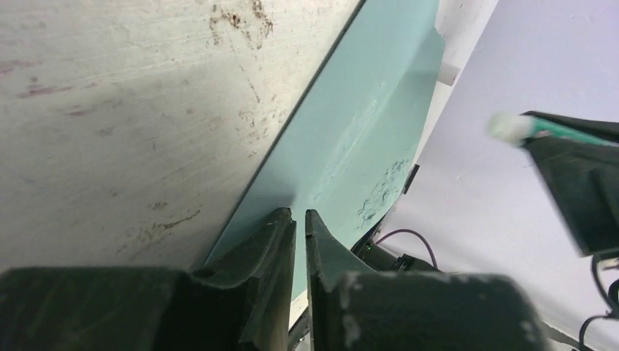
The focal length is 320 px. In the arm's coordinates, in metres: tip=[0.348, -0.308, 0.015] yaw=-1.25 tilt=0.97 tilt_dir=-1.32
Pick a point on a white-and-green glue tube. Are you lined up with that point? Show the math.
White-and-green glue tube: at (512, 127)
Spot straight below the gripper: (285, 208)
Gap right in the image ≈ 0.116 m
Gap up in the image ≈ 0.001 m
Image right, in the arm's axes = (cos(yaw), sin(yaw)) = (cos(-1.25), sin(-1.25)) = (0.315, -0.949)
Image up, in the arm's axes = (-sin(yaw), cos(yaw)) = (0.949, 0.315)
Move = gap right × image right + gap up × image up = 0.116 × (0.315, -0.949) + 0.001 × (0.949, 0.315) = (0.037, -0.110) m
New position = tip + move = (0.348, -0.308) + (0.037, -0.110) = (0.385, -0.418) m
Distance to move = √(0.037² + (-0.110)²) = 0.116 m
Lined up (within 0.02 m)? 0.116 ≥ 0.02, so no
